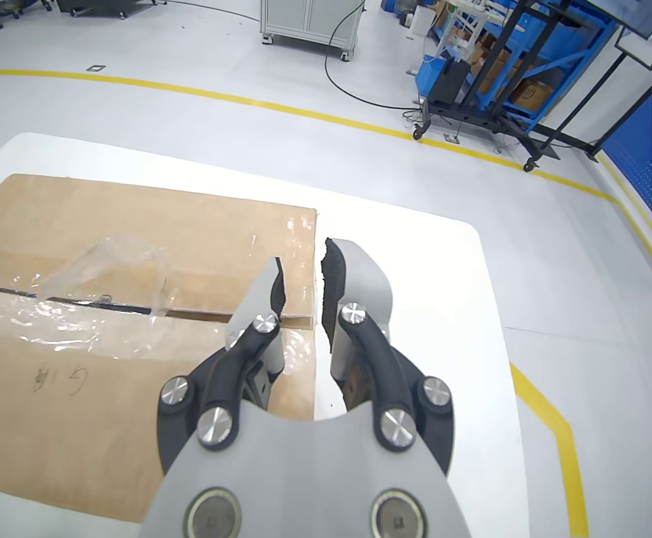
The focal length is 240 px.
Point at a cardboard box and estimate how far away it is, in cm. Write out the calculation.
Position in the image: (531, 94)
Edges: (523, 107), (538, 81)
Apparent span = sqrt((538 - 523)^2 + (107 - 81)^2) = 30 px
Physical span: about 24.0 cm
Distance from the camera = focal length * physical span / apparent span = 240 * 24.0 / 30 = 192.0 cm
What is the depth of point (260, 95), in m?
1.905
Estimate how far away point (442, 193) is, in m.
1.591
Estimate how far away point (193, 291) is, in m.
0.191
